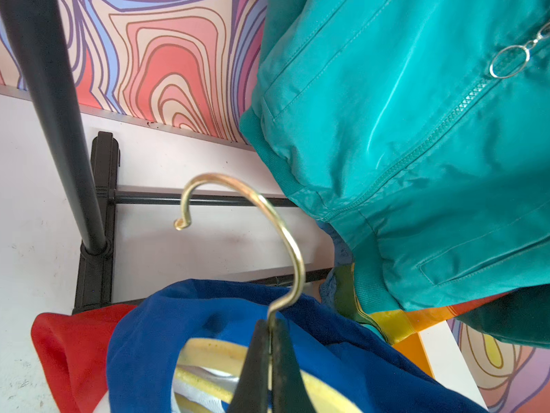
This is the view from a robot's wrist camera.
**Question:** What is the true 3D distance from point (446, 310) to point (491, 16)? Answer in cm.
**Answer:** 27

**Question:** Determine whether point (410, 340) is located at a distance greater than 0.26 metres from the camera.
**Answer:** Yes.

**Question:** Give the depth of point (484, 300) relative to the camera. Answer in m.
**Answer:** 0.26

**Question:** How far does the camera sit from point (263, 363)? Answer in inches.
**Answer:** 3

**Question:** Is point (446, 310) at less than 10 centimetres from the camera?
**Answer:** No.

